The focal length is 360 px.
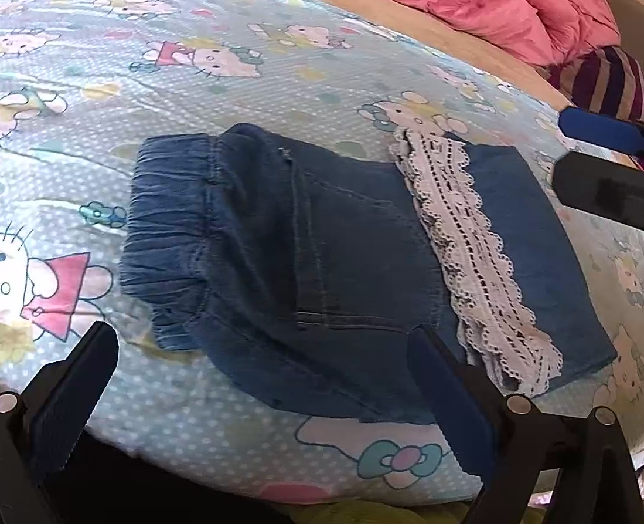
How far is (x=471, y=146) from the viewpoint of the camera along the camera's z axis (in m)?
0.284

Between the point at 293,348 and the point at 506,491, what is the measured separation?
98mm

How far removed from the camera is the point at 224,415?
0.151 metres

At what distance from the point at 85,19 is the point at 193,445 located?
460 millimetres

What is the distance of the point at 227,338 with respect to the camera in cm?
13.3

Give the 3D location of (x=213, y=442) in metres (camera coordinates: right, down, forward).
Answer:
(-0.046, 0.084, 0.145)

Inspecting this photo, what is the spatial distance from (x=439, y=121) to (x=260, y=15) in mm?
280

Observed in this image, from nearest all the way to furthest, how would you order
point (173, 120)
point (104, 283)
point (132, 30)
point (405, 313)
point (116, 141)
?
point (104, 283), point (405, 313), point (116, 141), point (173, 120), point (132, 30)

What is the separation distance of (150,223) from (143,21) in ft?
1.140

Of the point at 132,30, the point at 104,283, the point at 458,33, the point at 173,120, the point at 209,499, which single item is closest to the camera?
the point at 209,499

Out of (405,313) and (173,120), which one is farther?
(173,120)

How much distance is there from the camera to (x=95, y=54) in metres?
0.257

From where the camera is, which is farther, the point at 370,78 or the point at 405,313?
the point at 370,78

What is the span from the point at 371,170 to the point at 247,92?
0.133 metres

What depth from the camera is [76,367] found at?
0.075 m

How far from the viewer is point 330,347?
14.5cm

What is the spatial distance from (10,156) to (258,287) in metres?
0.203

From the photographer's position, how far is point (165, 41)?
0.299 m

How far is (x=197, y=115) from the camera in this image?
0.820 ft

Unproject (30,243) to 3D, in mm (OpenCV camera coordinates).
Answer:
(-158, -6, 149)

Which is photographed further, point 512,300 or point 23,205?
point 512,300

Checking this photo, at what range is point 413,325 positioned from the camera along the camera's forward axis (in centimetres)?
18.5

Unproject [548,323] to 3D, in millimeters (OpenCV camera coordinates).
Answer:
(171, 49, 228)
